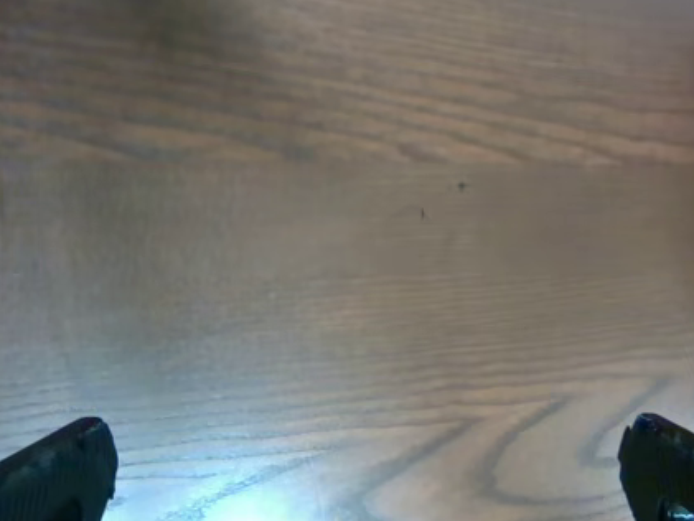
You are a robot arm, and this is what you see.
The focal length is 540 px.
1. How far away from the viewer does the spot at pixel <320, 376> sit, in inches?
Approx. 13.0 inches.
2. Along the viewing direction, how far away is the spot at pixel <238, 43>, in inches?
Approx. 12.9 inches.
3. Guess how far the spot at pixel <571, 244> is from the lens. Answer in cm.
Approx. 40.8 centimeters.
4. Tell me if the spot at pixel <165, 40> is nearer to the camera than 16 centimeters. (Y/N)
N.
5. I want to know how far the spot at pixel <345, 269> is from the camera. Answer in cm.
Approx. 34.2 centimeters.
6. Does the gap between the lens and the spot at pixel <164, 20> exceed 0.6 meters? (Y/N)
N.
